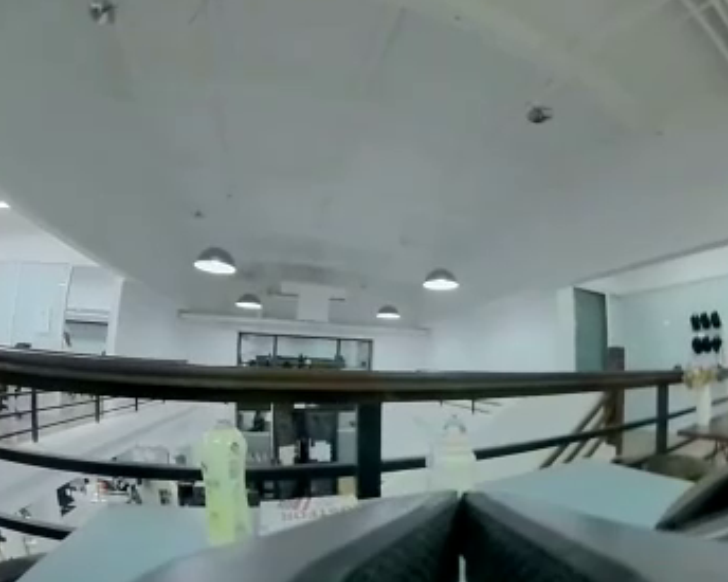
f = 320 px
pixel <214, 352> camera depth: 6.53 m
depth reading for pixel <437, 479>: 0.46 m
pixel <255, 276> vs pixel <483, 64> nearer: Pixel <483, 64>
